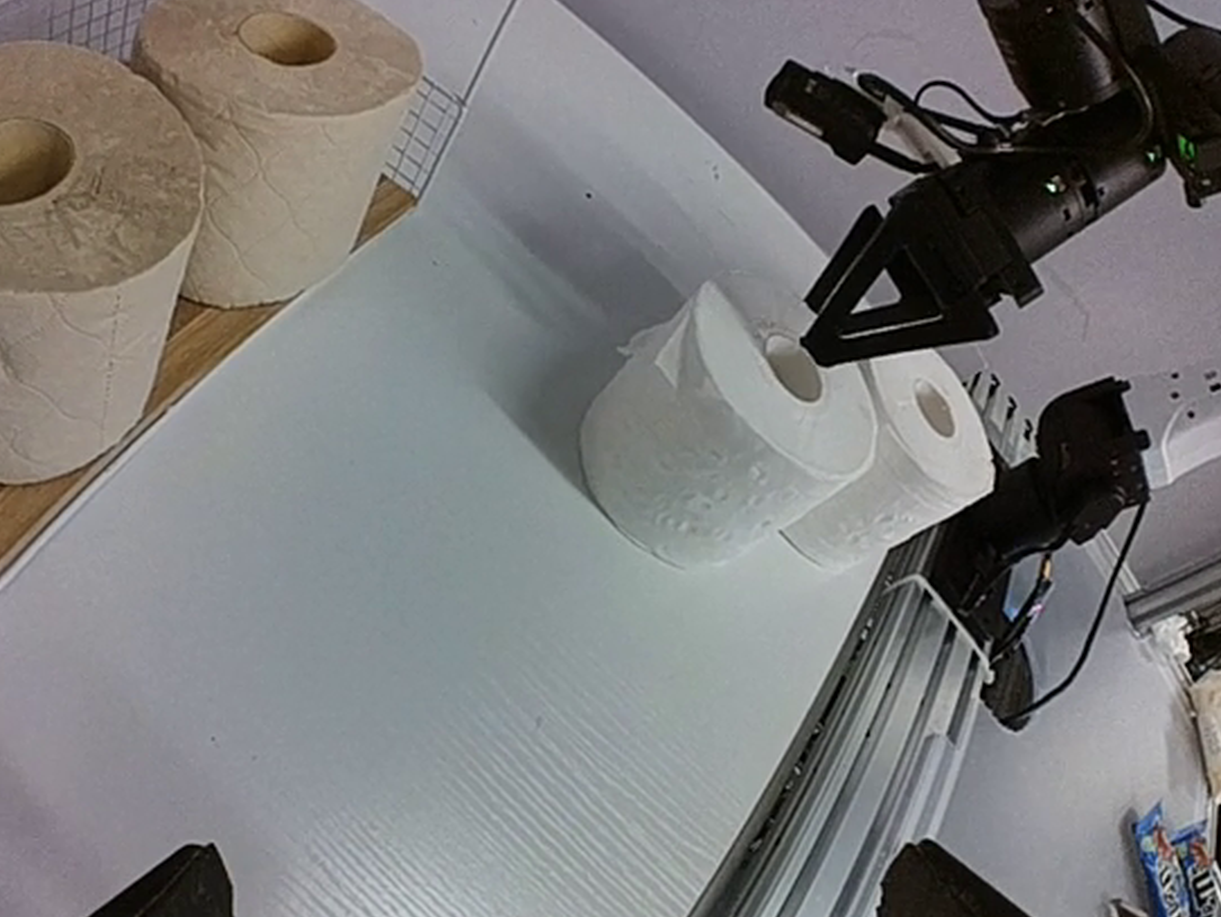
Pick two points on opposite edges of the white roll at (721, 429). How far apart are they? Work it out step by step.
Actual span ≈ 10.7 cm
Endpoints: (648, 332), (792, 522)
Span in the image = √((792 - 648)² + (522 - 332)²) = 238 px
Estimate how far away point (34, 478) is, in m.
0.231
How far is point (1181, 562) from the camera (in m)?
0.601
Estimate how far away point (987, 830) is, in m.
0.398
